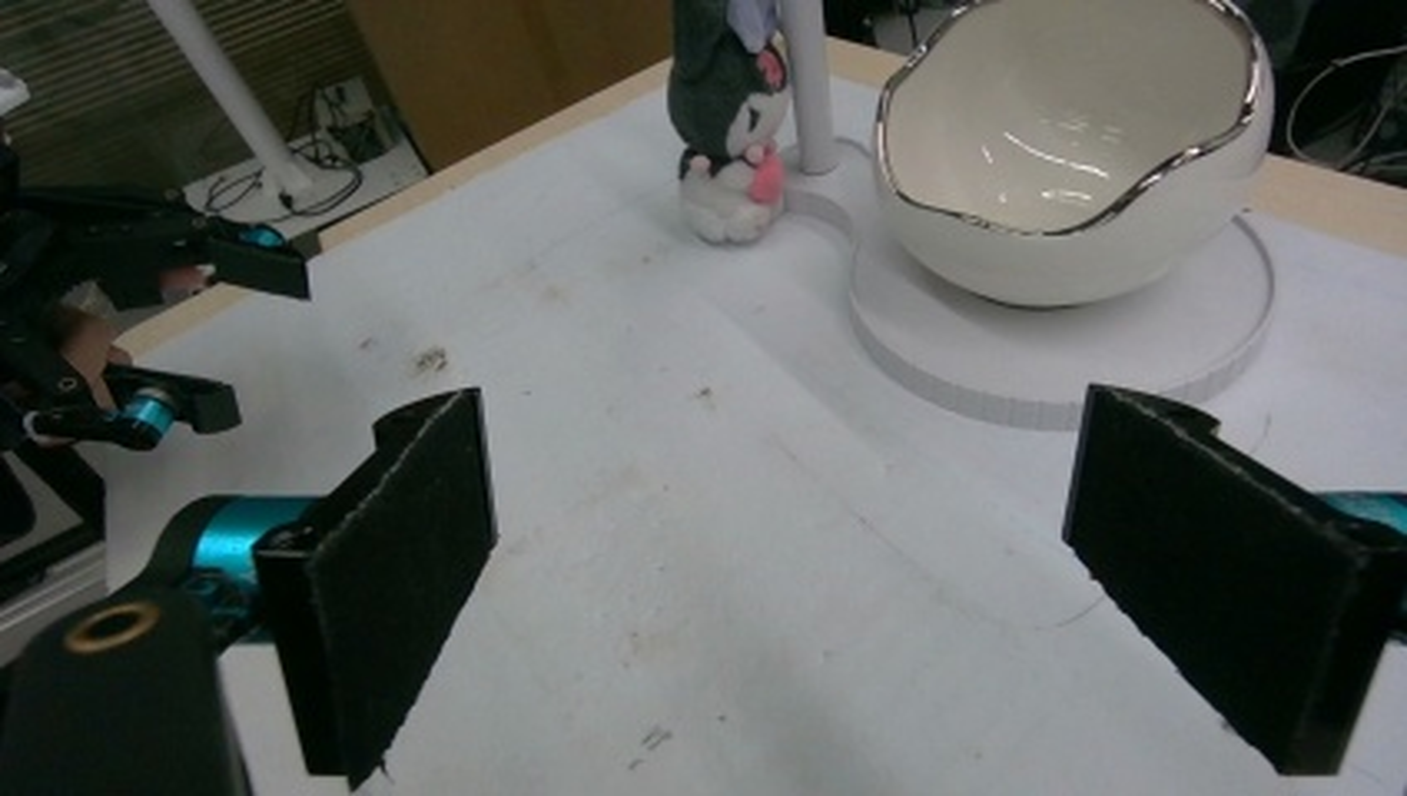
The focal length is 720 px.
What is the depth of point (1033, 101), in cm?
30.9
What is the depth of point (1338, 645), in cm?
6.3
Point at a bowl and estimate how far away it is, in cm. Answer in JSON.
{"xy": [1073, 124], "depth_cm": 30.4}
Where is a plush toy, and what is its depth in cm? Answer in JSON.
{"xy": [731, 94], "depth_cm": 33.4}
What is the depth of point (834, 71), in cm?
51.4
